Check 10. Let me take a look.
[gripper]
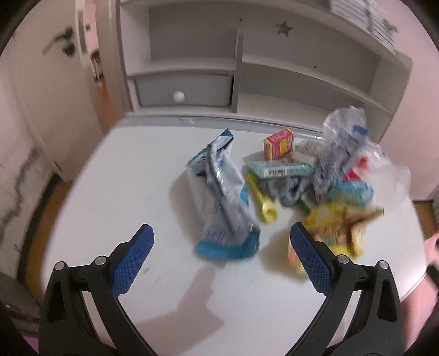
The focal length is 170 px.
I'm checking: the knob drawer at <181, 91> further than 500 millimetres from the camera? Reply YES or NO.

NO

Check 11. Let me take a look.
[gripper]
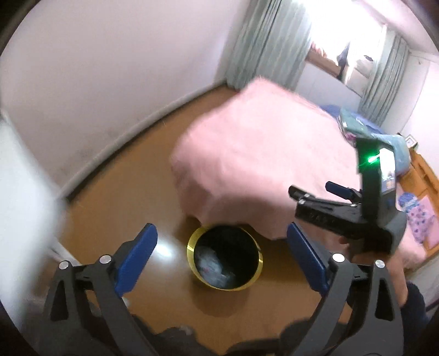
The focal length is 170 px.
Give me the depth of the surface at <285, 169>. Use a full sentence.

Seen from the camera, the surface at <285, 169> lies at a depth of 612 millimetres.

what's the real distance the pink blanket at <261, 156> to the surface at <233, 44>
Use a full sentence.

Going straight from the pink blanket at <261, 156> to the surface at <233, 44> covers 2327 millimetres.

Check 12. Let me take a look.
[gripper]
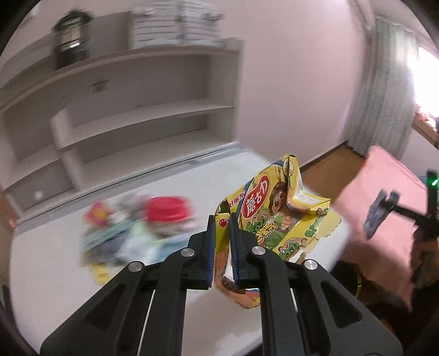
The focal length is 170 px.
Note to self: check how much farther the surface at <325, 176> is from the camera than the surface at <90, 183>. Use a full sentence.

Behind the surface at <90, 183>, at a greater camera distance, sits the surface at <325, 176>, by 1269 millimetres.

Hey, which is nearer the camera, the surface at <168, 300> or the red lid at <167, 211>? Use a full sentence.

Out of the surface at <168, 300> and the red lid at <167, 211>, closest to the camera is the surface at <168, 300>.

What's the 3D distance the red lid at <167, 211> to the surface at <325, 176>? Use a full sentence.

The distance separating the red lid at <167, 211> and the surface at <325, 176> is roughly 1844 millimetres.

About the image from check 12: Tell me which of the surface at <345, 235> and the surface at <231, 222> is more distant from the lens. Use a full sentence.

Checking the surface at <345, 235> against the surface at <231, 222>, the farther from the camera turns out to be the surface at <345, 235>.

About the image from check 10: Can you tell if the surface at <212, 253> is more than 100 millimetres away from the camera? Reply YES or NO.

YES

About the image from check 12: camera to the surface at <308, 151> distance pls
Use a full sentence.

The surface at <308, 151> is at a depth of 1478 millimetres.

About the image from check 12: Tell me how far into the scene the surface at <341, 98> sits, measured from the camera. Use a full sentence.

The z-distance from the camera to the surface at <341, 98> is 1395 millimetres.

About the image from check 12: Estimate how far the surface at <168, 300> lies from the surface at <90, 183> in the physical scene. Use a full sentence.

The 3D distance between the surface at <90, 183> and the surface at <168, 300> comes to 432 millimetres.

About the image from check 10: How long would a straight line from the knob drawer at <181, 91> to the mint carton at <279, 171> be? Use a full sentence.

The distance of the knob drawer at <181, 91> from the mint carton at <279, 171> is about 283 millimetres.

